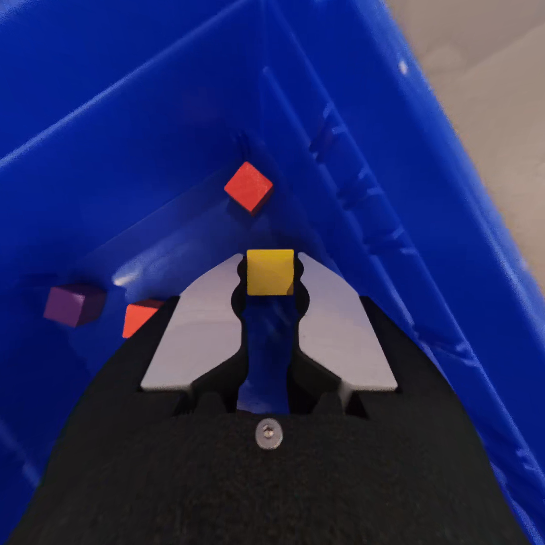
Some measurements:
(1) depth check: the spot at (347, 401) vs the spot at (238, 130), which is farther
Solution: the spot at (238, 130)
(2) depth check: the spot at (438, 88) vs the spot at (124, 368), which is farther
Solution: the spot at (438, 88)
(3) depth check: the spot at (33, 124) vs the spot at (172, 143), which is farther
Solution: the spot at (172, 143)
